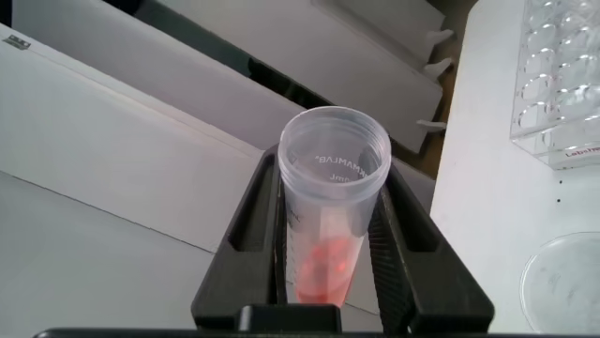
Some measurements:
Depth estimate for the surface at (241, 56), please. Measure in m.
Estimated at 1.453 m.
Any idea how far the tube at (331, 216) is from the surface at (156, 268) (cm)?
About 109.4 cm.
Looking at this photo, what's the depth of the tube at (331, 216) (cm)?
9.5 cm from the camera.
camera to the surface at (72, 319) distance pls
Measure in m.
Roughly 0.916 m.
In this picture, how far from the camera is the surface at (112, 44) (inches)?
Estimated at 37.9 in.
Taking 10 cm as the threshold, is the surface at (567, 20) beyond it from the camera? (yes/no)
Yes.
